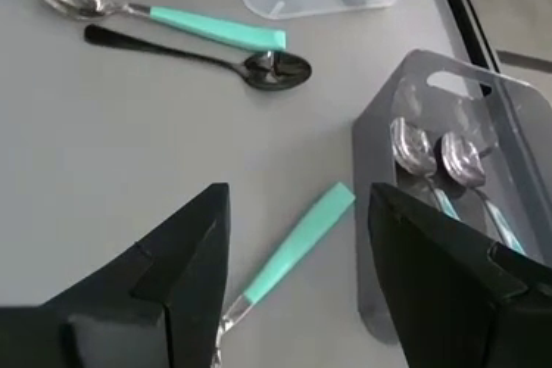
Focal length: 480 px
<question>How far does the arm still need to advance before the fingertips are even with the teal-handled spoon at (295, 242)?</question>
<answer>Approximately 17cm.</answer>
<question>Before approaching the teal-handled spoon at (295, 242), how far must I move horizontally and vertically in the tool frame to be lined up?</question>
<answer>1cm to the right, 12cm down.</answer>
